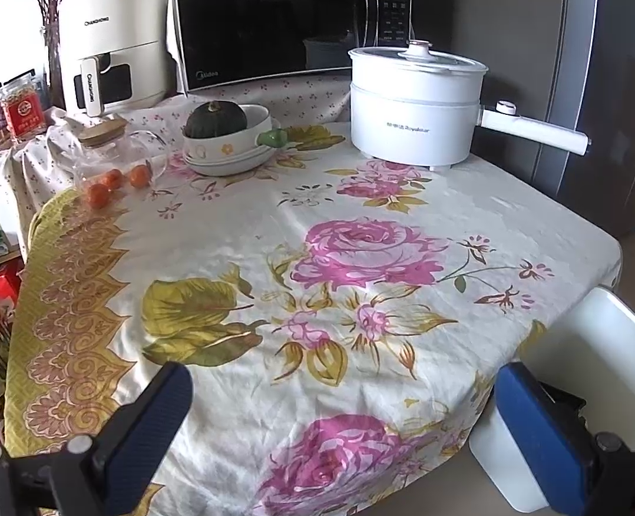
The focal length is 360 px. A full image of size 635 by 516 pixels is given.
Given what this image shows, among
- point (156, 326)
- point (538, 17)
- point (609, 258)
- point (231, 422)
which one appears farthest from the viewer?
point (538, 17)

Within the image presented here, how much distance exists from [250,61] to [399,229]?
0.42m

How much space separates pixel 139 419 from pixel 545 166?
0.74 meters

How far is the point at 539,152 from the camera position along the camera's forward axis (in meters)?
0.59

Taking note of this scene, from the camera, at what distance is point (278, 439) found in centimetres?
23.7

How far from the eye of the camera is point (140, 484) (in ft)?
0.23

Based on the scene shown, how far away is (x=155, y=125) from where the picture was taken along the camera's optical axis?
61.3 centimetres

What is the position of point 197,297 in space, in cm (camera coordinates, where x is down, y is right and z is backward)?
(4.0, -12.3, -35.5)

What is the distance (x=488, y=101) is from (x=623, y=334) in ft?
1.84

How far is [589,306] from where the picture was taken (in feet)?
1.33

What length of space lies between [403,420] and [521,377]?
18.8 cm

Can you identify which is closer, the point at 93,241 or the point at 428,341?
the point at 428,341

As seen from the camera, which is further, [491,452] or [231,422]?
[491,452]

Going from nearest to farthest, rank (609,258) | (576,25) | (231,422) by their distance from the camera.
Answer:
(231,422), (609,258), (576,25)

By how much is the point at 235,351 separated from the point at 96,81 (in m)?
0.56

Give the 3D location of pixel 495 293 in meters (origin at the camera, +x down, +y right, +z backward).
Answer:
(0.036, 0.178, -0.333)

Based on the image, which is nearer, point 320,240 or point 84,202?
point 320,240

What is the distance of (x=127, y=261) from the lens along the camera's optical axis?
0.40m

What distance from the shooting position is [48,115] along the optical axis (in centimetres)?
59.3

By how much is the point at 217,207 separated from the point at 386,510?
0.50m

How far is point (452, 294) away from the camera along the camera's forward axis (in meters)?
0.34

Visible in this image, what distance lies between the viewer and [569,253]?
0.38 meters

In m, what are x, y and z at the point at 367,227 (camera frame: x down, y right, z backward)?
(-0.038, 0.060, -0.435)
